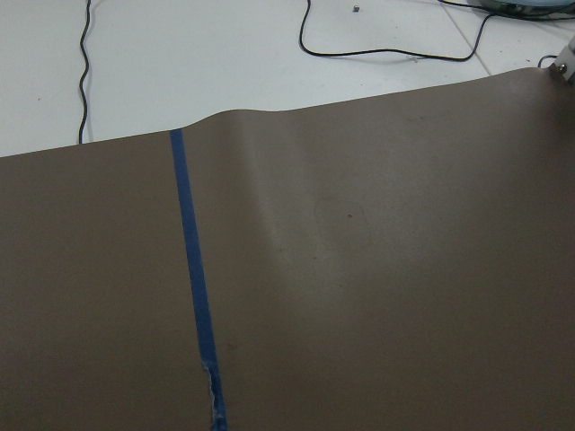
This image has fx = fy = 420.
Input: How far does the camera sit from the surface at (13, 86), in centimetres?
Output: 50.8 centimetres
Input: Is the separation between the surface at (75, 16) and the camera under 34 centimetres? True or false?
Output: False
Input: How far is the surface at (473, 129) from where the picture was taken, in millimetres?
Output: 375 millimetres
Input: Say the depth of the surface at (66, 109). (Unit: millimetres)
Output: 494 millimetres
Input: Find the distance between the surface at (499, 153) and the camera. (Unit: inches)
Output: 14.3 inches
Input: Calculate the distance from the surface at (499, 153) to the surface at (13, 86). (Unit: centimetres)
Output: 55.0 centimetres
